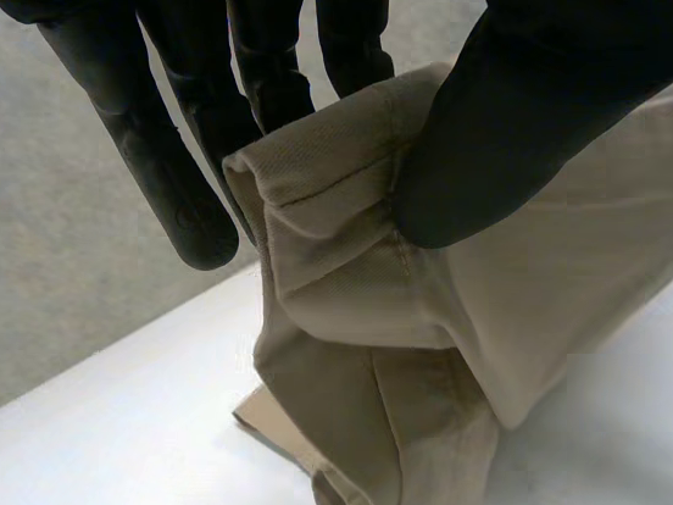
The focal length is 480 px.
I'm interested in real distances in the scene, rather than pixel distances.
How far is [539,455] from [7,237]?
76.2 cm

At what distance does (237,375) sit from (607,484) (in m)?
0.394

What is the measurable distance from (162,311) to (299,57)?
0.527 m

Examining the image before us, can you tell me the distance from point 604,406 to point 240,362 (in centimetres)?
39.7

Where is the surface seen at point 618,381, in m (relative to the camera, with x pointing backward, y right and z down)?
(-0.363, 0.216, 0.099)

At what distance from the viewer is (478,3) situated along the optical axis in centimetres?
108.1

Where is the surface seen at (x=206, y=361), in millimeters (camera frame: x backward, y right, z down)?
(-620, -169, 142)

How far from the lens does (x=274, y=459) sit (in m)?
0.418

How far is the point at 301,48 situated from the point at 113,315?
0.585 meters

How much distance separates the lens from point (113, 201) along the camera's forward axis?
77.8cm

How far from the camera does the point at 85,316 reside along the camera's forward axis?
2.562ft

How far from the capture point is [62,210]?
0.744 meters

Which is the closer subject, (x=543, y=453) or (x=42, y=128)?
(x=543, y=453)

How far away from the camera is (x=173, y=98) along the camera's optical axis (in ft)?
2.611

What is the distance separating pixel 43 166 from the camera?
72.2 centimetres

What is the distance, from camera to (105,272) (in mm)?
787

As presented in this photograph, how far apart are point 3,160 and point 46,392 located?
0.353 meters

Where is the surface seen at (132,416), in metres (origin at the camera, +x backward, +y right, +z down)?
(-0.562, -0.243, 0.195)

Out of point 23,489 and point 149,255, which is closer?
point 23,489

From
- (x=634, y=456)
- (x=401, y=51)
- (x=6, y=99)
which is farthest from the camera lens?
(x=401, y=51)

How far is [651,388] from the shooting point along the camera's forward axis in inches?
13.78

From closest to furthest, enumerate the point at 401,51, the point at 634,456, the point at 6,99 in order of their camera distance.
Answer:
1. the point at 634,456
2. the point at 6,99
3. the point at 401,51

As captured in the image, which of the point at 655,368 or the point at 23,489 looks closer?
the point at 655,368
